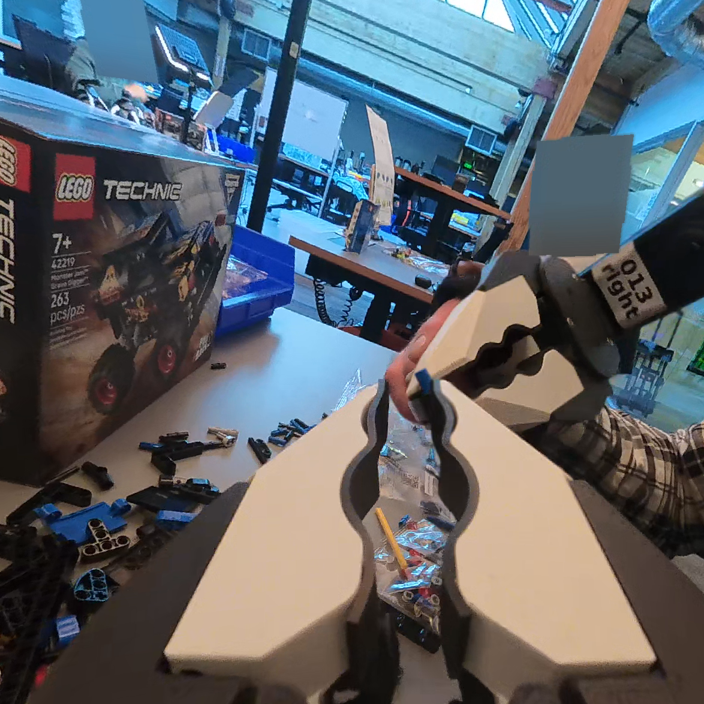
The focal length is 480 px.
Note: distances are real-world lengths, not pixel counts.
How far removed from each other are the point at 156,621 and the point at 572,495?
0.072 metres

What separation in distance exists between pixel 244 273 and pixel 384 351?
231 mm

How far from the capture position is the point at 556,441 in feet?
1.172

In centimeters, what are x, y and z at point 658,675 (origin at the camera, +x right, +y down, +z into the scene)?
(3.9, 4.1, 5.0)

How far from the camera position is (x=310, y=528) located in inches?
3.18

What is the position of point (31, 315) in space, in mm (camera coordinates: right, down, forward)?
(-156, -13, 272)

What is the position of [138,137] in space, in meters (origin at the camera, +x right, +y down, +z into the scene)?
(-0.140, -0.138, 0.385)

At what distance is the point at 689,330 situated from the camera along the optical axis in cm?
367.9

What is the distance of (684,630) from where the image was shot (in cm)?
5.5

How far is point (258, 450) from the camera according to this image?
0.400 meters

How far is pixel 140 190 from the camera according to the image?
1.088ft

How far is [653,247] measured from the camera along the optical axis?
0.233 metres

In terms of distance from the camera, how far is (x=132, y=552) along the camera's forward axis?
26.8cm

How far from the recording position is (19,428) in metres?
0.292
